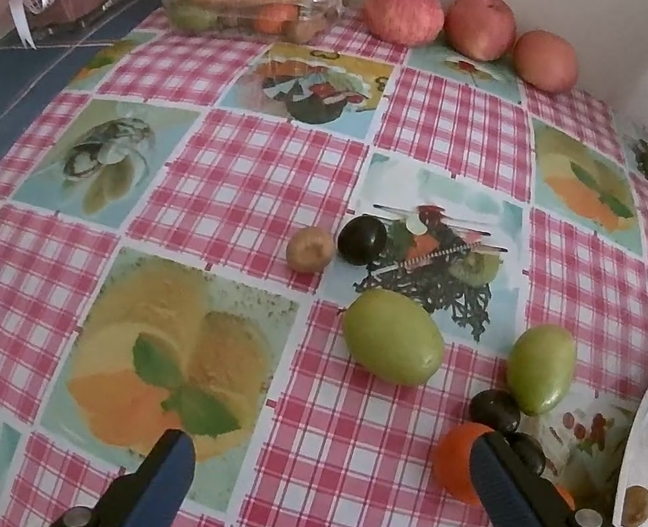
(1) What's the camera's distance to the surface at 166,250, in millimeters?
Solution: Estimated at 229 millimeters.
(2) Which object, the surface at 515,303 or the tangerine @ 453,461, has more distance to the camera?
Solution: That's the surface at 515,303.
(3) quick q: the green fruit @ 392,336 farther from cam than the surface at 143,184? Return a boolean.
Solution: False
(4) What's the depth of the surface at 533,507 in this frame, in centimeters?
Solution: Close to 6.4 centimeters.
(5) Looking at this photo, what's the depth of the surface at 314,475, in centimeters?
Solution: I'd say 17.4 centimeters.
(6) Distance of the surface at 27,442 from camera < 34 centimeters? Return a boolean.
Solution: True
